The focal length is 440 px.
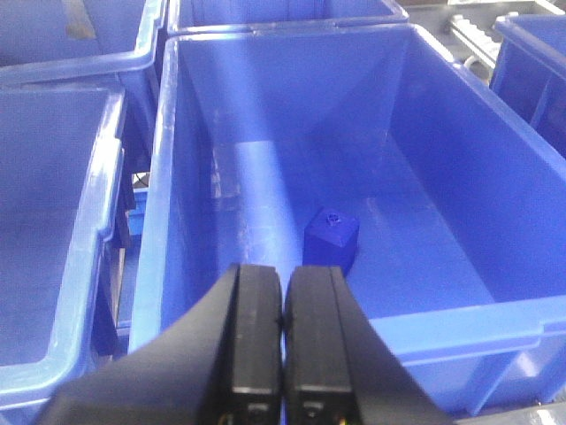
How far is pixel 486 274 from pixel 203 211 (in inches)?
13.23

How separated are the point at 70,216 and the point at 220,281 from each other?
511 millimetres

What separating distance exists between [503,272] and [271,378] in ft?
1.40

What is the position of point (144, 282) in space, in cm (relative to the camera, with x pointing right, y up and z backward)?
(-8.2, -5.7, -28.0)

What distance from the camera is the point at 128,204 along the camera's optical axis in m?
0.47

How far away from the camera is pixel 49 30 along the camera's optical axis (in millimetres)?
732

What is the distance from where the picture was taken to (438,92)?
538mm

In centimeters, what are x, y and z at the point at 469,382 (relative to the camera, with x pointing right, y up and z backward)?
(14.3, -13.8, -32.2)

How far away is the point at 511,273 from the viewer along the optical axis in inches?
16.86

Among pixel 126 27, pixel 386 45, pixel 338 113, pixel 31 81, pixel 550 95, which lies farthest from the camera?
pixel 126 27

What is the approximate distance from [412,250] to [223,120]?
0.33 metres

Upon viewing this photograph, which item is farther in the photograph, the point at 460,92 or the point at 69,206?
the point at 69,206

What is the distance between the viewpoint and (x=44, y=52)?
2.461 feet

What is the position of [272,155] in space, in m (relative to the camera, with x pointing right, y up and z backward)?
(0.000, 0.057, -0.661)

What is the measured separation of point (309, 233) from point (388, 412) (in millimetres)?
379

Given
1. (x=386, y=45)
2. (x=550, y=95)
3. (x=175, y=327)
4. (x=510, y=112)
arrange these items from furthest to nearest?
(x=386, y=45) → (x=550, y=95) → (x=510, y=112) → (x=175, y=327)

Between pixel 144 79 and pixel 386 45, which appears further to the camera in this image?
pixel 386 45

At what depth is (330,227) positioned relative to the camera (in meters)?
0.44

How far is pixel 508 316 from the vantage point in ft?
0.86

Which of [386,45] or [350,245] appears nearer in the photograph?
[350,245]

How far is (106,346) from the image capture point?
0.36 meters

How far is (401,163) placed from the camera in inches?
25.20

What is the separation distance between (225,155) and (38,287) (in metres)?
0.30
